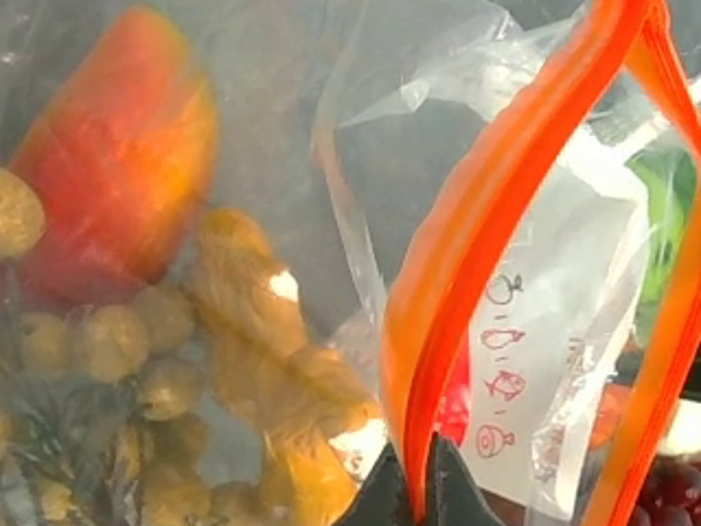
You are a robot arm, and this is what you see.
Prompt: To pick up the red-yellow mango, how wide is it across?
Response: ~6.2cm

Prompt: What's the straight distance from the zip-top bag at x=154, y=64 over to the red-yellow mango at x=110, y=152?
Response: ~4.2cm

